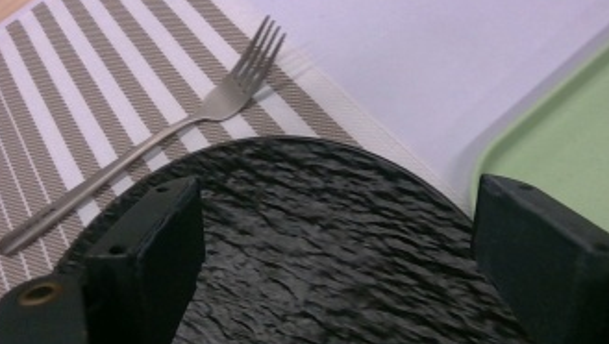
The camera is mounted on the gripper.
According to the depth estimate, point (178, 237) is 0.08 m from the camera.
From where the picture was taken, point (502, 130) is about 0.18 m away.
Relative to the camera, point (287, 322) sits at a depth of 0.16 m.
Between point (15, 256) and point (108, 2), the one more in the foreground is point (15, 256).
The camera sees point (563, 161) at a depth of 0.17 m.
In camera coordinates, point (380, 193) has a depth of 0.16 m.
